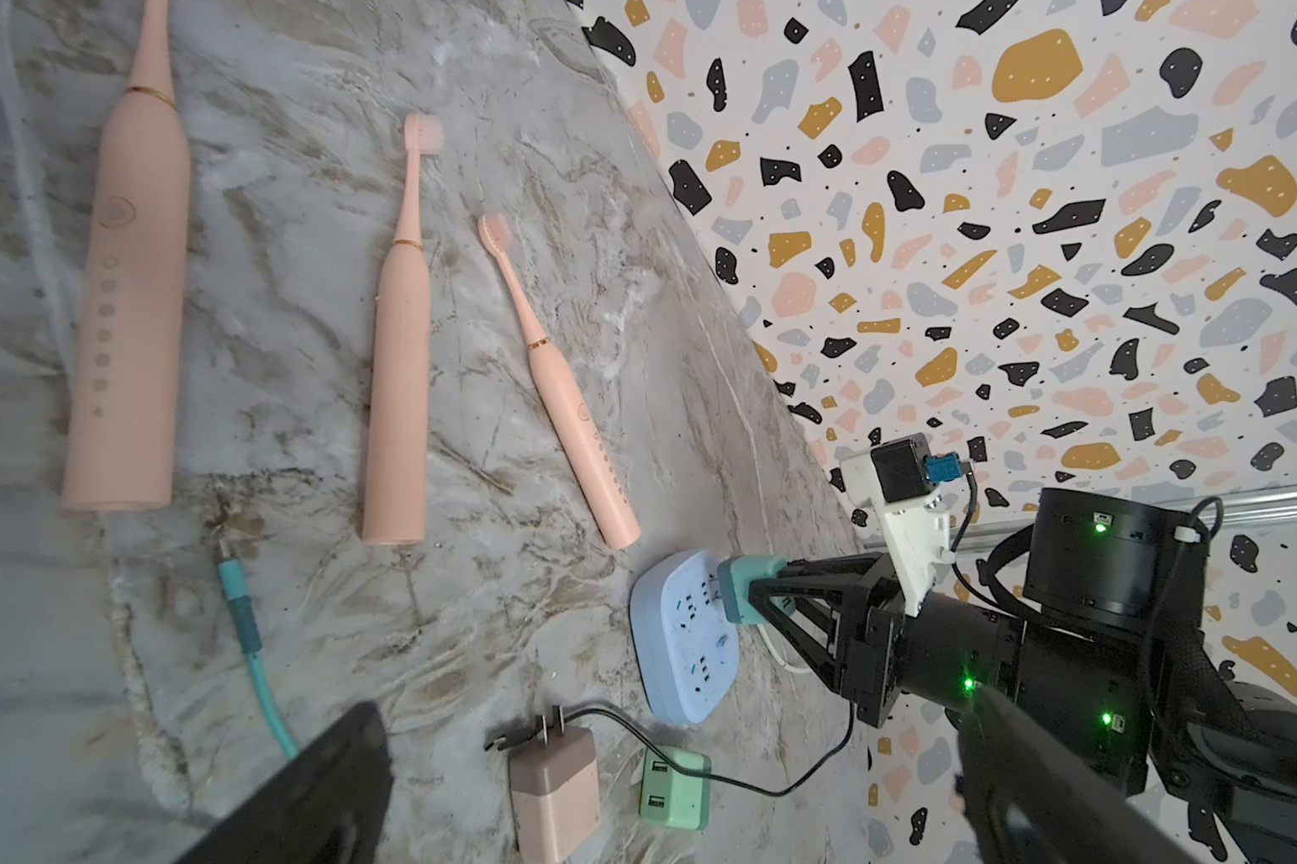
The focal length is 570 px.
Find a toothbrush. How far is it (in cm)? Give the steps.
Position in the image: (549, 366)
Endpoints: (485, 216), (626, 545)
Size in the image = √((626 − 485)² + (545 − 216)²) = 358 px
Physical size ≈ 20.9 cm
Depth = focal length × physical size / size in the image = 570 × 20.9 / 358 = 33.3 cm
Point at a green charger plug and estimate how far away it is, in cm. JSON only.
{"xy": [672, 793], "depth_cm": 35.0}
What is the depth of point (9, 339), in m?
0.170
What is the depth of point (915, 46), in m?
0.490
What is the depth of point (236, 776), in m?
0.194
